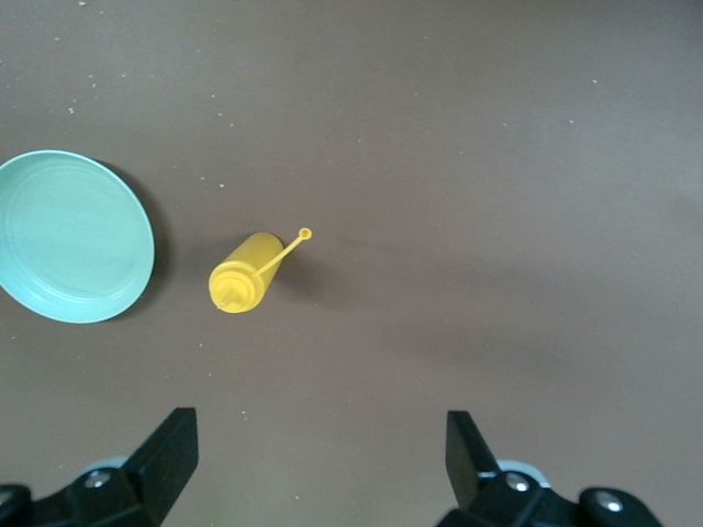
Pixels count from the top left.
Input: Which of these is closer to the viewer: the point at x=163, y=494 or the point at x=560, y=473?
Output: The point at x=163, y=494
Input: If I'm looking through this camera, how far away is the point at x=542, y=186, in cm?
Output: Roughly 48.0 cm
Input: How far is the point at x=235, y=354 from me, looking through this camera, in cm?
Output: Roughly 53.8 cm
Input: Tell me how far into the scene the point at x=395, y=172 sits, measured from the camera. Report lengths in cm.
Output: Roughly 47.8 cm
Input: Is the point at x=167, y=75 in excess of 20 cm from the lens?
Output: Yes
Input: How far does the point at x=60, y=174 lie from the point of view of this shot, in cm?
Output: Roughly 47.3 cm
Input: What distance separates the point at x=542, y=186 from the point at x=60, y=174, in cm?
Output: Roughly 54.3 cm
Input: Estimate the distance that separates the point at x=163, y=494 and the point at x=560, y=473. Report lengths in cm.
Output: Roughly 61.1 cm
